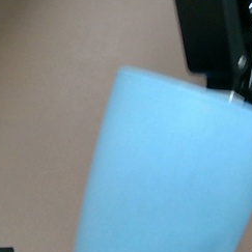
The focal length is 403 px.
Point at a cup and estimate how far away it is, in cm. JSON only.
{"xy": [173, 237], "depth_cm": 16.2}
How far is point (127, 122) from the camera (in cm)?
16.5
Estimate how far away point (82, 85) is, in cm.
65.6
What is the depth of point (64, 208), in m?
0.534
